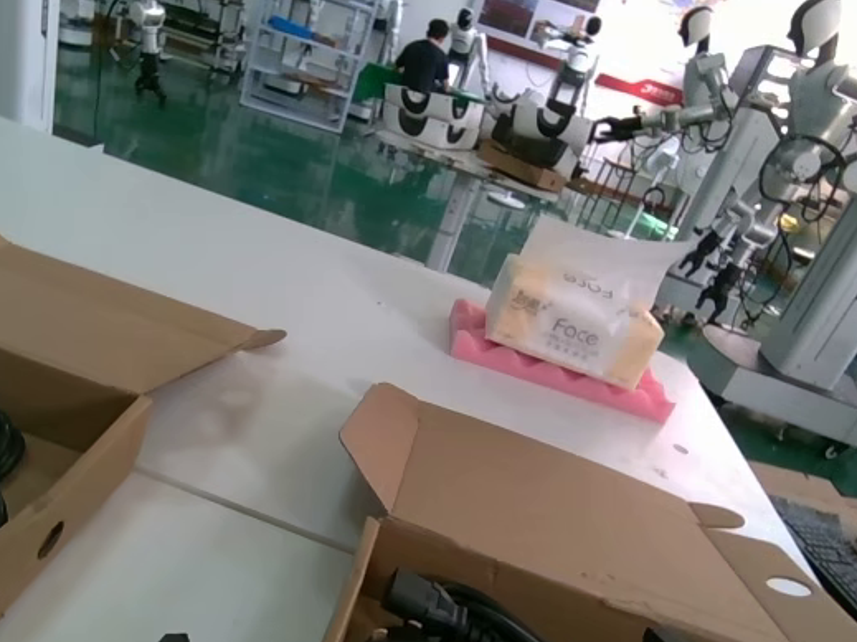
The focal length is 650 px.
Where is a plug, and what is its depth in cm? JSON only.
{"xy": [418, 599], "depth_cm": 29.0}
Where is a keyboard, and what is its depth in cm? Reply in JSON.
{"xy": [814, 528], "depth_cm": 133.4}
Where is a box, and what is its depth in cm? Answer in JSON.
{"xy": [63, 344], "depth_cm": 39.5}
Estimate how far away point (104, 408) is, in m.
0.363
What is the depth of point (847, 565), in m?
1.230
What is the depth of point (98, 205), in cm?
73.6
